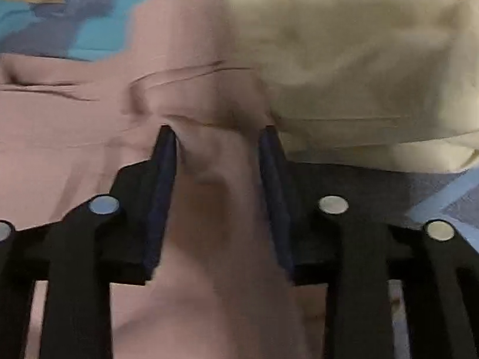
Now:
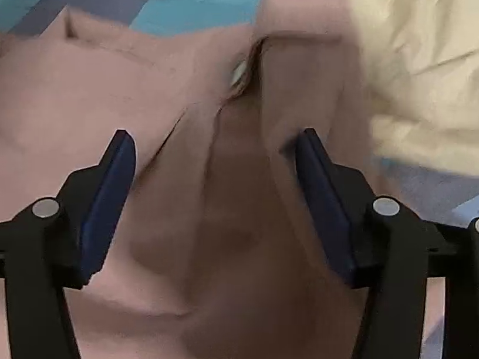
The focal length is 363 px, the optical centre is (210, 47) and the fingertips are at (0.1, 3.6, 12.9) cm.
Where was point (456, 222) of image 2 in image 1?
[410, 223]
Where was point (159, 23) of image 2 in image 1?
[92, 47]
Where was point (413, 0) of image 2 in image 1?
out of view
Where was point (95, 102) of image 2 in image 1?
[40, 141]
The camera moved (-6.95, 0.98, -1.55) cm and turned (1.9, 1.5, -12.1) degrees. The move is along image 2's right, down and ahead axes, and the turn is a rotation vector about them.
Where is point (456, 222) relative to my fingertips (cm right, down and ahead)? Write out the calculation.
Same point in image 1: (410, 223)
Lens distortion: too large to triangulate
Depth by eye ≈ 14.9 cm
Right of the camera ≈ 13.7 cm
Down from the camera ≈ 9.7 cm
Offset = (right, down, depth) - fingertips = (13.7, 9.7, 14.9) - (0.1, 3.6, 12.9) = (13.6, 6.1, 2.0) cm
Would closing now pinch that exact spot? no
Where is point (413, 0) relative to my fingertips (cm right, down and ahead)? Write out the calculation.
Same point in image 1: out of view, so can't triangulate
Depth by eye ≈ 16.4 cm
Right of the camera ≈ 10.4 cm
Down from the camera ≈ -2.4 cm
Offset = (right, down, depth) - fingertips = (10.4, -2.4, 16.4) - (0.1, 3.6, 12.9) = (10.3, -6.0, 3.5) cm
Would closing now pinch that exact spot? no
